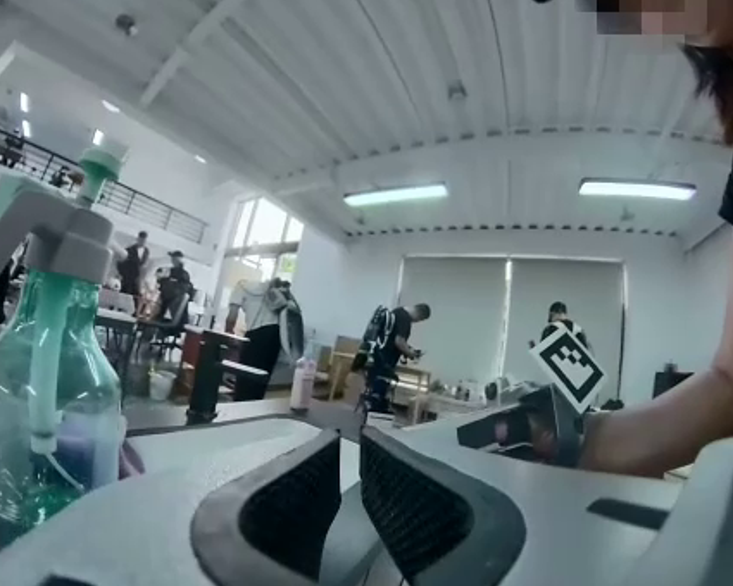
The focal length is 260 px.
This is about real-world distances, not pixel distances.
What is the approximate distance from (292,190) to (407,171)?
60.05 inches

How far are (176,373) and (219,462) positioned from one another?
279.4cm

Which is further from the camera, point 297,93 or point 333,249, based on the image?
point 333,249

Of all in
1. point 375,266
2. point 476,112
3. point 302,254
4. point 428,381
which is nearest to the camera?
point 476,112

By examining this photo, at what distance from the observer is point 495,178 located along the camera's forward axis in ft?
8.989

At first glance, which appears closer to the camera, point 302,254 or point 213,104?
point 213,104

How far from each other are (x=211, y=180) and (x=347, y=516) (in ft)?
24.961

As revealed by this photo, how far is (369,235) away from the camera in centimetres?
495.7

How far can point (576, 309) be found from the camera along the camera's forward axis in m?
3.379

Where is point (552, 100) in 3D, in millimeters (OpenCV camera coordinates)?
(1506, -1524, 1589)

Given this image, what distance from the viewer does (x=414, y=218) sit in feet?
13.399

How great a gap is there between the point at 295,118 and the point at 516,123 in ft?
6.728

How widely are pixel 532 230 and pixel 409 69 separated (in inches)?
122.83

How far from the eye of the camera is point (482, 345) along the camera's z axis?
391.1cm

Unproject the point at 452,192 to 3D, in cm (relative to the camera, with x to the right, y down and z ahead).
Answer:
(111.8, -129.5, 319.9)

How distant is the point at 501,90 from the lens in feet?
5.386

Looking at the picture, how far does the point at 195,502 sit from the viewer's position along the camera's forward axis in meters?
0.223

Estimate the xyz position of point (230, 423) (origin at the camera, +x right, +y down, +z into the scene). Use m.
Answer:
(-0.297, 0.290, 0.492)

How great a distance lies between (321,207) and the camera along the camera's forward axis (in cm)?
416.4

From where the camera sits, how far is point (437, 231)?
4403 millimetres

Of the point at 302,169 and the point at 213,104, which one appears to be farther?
the point at 302,169

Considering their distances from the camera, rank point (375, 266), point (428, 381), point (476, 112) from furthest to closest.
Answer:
point (375, 266)
point (428, 381)
point (476, 112)

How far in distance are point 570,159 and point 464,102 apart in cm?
113.3
